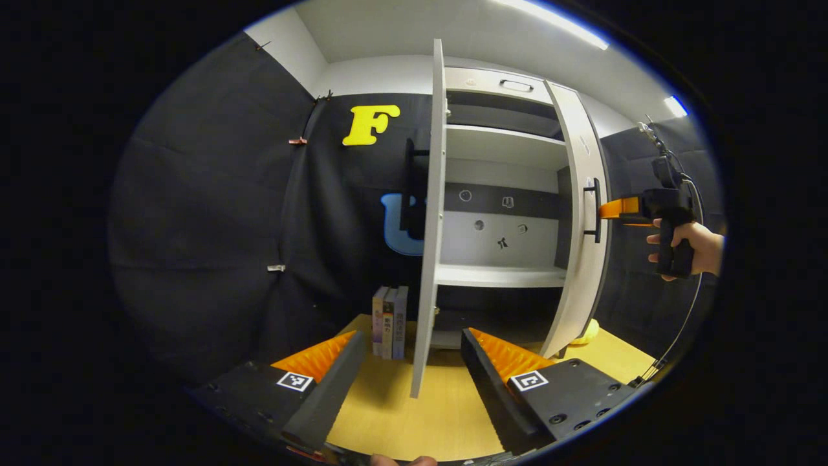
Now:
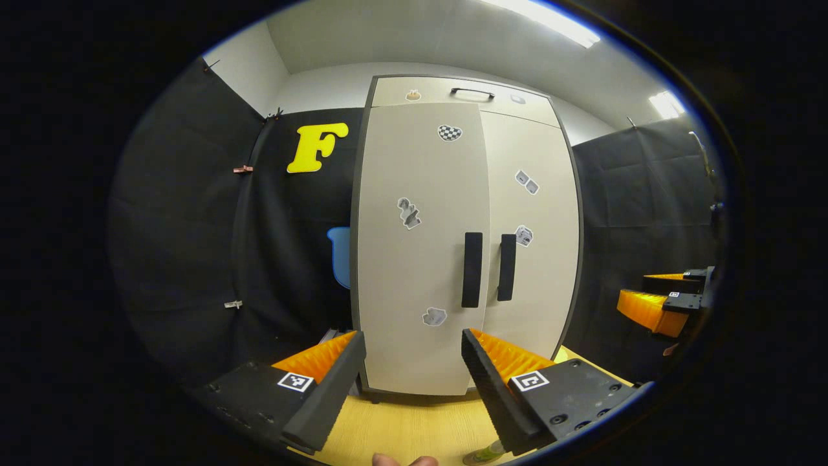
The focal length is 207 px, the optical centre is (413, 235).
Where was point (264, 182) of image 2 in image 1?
[318, 154]
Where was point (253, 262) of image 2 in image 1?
[302, 227]
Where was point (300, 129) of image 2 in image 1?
[353, 109]
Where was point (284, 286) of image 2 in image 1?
[332, 251]
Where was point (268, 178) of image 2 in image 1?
[322, 150]
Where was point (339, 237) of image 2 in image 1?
[392, 202]
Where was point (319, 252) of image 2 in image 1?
[370, 219]
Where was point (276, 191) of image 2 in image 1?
[330, 161]
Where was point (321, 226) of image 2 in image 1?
[374, 193]
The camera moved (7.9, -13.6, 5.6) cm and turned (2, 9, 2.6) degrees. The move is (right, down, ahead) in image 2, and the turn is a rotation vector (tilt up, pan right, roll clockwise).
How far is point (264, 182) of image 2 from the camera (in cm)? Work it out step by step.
In image 1: (318, 154)
Lens distortion: too large to triangulate
Estimated depth ~ 82.7 cm
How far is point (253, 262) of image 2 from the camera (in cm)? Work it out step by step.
In image 1: (302, 227)
Lens distortion: too large to triangulate
Estimated depth ~ 78.5 cm
